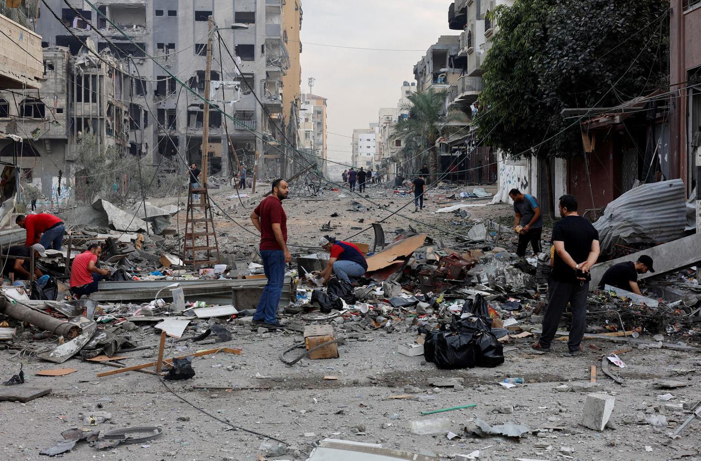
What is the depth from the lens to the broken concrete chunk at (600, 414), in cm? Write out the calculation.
Edges: (602, 394), (593, 429)
Actual size across the view ≈ 24.7 cm
Size in the image = √((602 − 593)² + (429 − 394)²) = 36 px
Focal length ≈ 650 px
Depth = focal length × actual size / size in the image = 650 × 24.7 / 36 = 446.0 cm
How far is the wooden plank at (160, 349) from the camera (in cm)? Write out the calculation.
Edges: (163, 331), (158, 372)
Actual size across the view ≈ 37.8 cm
Size in the image = √((163 − 158)² + (372 − 331)²) = 41 px
Depth = focal length × actual size / size in the image = 650 × 37.8 / 41 = 599.3 cm
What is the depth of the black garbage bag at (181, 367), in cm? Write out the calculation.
Edges: (165, 375), (194, 375)
Actual size across the view ≈ 25.7 cm
Size in the image = 194 − 165 = 29 px
Depth = focal length × actual size / size in the image = 650 × 25.7 / 29 = 576.0 cm
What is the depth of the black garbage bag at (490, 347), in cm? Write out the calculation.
Edges: (489, 331), (489, 367)
Actual size across the view ≈ 33.3 cm
Size in the image = 367 − 331 = 36 px
Depth = focal length × actual size / size in the image = 650 × 33.3 / 36 = 601.2 cm
